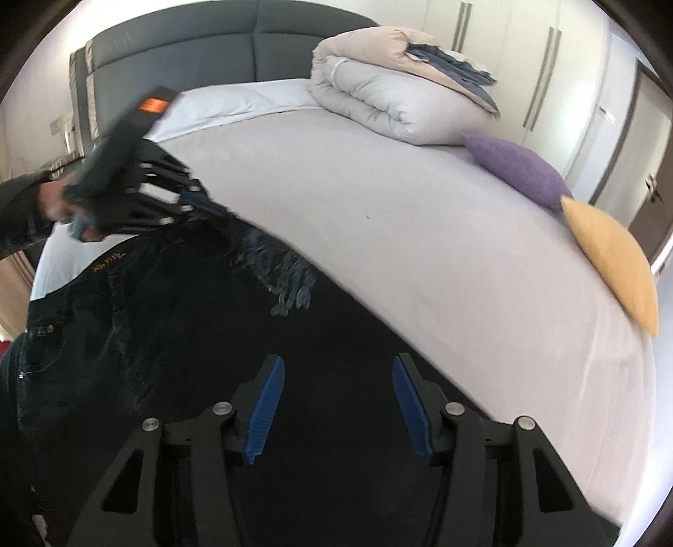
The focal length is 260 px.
What is the depth value of point (334, 99)?
Answer: 79.3 centimetres
What's the depth of point (250, 128) in this frame?
Answer: 64.6 centimetres
Depth reading at point (199, 460)?
Answer: 5.0 centimetres
Find which of point (299, 385) and point (513, 336) lies farther from the camera.
Answer: Point (513, 336)
how far past point (212, 430) is point (332, 398), depth-wise
Answer: 12.7 centimetres
I want to know how far point (332, 398) is from point (513, 336).
Answer: 22.6 centimetres
